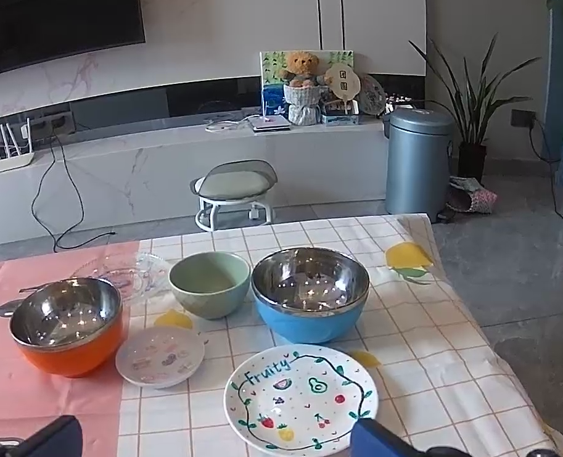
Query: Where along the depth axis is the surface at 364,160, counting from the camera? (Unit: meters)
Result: 1.76 meters
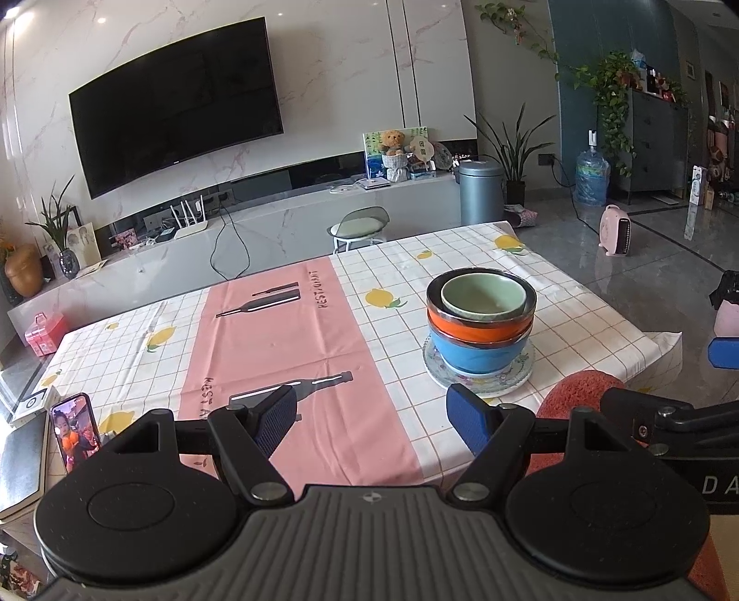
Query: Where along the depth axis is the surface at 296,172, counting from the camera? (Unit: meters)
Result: 1.78 meters
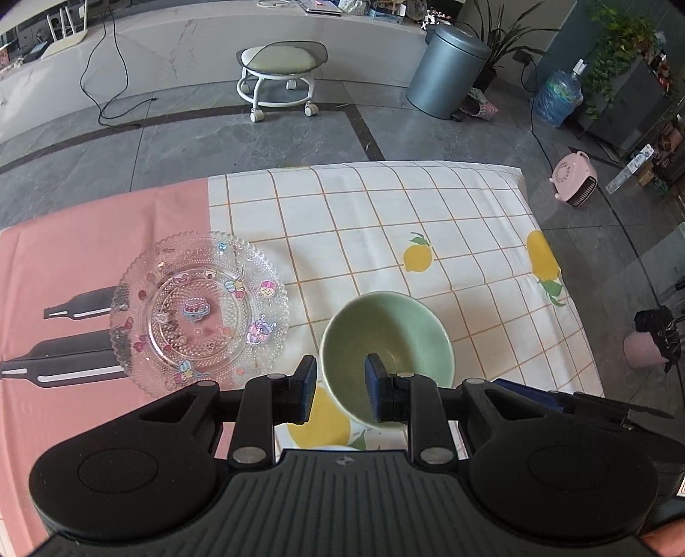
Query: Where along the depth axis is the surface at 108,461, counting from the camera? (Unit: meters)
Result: 0.05 meters
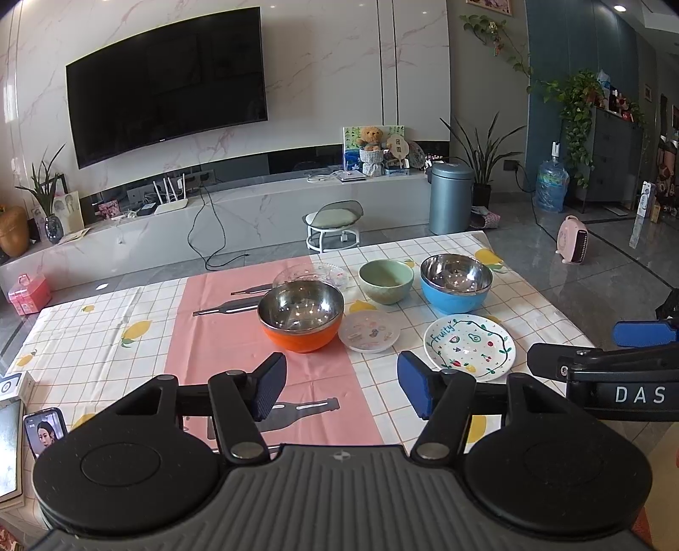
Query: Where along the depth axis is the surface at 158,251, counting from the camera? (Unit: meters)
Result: 1.55 meters
